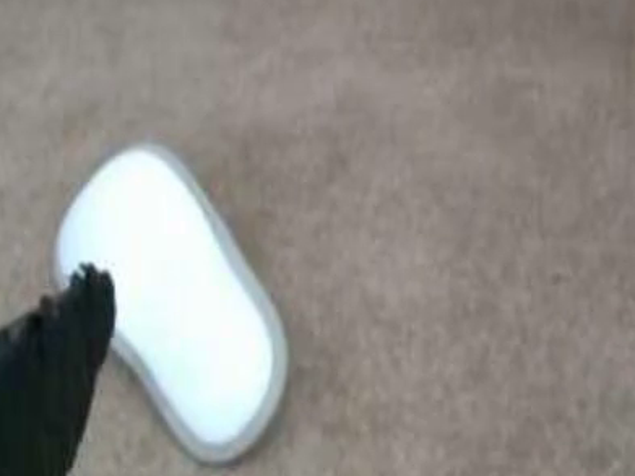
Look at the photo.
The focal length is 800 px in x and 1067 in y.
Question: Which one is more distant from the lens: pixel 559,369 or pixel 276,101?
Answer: pixel 276,101

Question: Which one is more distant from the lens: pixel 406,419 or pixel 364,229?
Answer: pixel 364,229

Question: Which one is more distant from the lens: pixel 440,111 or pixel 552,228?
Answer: pixel 440,111

